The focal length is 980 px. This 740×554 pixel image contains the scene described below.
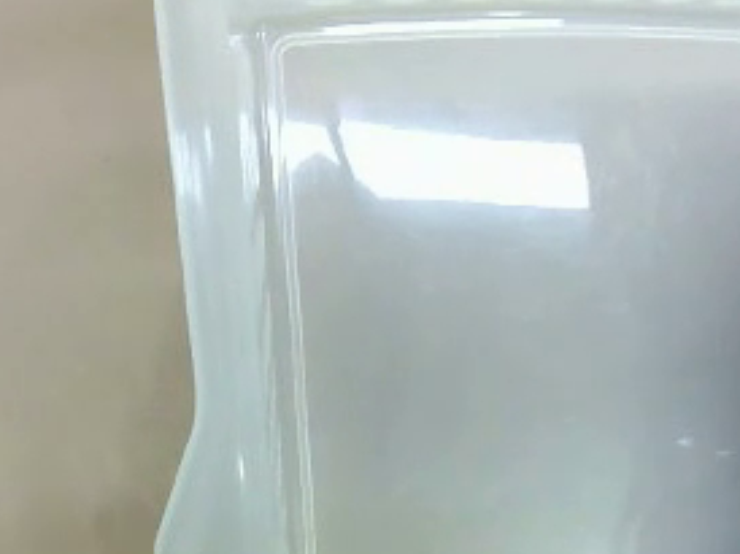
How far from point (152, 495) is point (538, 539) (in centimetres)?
7.7

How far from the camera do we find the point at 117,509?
0.620 ft

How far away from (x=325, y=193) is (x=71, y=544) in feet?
0.292

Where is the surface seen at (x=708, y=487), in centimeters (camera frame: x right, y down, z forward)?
(7.0, 4.1, 18.8)

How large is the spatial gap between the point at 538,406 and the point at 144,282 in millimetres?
78

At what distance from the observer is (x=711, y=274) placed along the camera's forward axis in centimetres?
18.2

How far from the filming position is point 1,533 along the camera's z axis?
187 millimetres

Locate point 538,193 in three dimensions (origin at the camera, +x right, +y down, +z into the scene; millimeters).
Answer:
(31, -15, 176)

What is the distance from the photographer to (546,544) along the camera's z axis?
18.6 centimetres

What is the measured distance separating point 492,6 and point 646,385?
0.249ft

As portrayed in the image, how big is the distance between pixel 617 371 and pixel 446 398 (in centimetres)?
3.4

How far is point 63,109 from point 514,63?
83 mm

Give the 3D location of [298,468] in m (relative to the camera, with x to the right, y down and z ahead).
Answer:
(-0.013, 0.036, 0.179)

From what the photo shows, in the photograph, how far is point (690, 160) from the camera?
17.9 centimetres

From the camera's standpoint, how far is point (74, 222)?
0.179m

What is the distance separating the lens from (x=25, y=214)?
6.99 inches

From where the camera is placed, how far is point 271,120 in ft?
0.553

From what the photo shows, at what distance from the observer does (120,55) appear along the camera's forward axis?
17.5 cm
